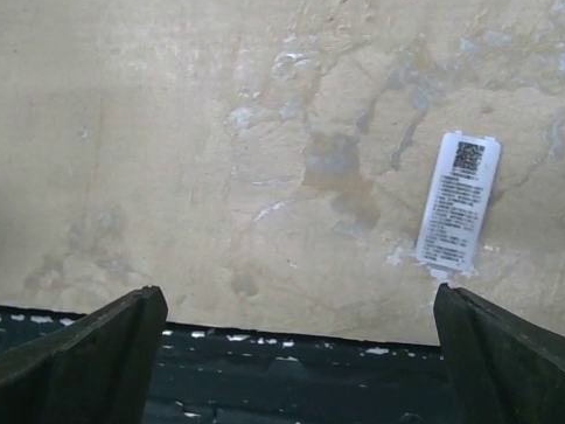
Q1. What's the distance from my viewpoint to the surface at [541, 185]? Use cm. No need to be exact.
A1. Somewhere near 20 centimeters.

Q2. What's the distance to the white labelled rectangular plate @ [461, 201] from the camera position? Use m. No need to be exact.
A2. Its depth is about 0.21 meters.

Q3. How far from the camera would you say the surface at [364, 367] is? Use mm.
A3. I'd say 241 millimeters.

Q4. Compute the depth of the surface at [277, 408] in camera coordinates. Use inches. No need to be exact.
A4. 10 inches, roughly.

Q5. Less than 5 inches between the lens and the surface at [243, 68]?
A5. no

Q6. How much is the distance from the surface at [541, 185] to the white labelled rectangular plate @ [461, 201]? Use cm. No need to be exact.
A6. Best guess: 3 centimeters.

